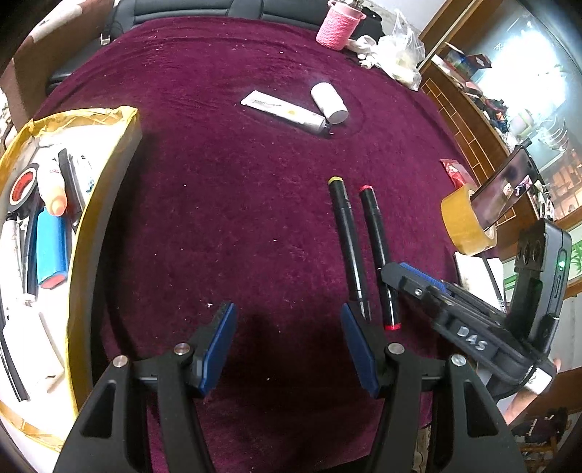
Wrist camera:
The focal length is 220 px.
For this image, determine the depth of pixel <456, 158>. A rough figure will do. about 14 in
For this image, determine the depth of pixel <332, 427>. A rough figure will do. about 5 in
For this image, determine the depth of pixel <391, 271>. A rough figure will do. about 7 in
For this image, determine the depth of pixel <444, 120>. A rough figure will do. about 17 in
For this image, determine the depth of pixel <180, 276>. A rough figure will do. about 6 in
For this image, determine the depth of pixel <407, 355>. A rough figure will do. about 3 in
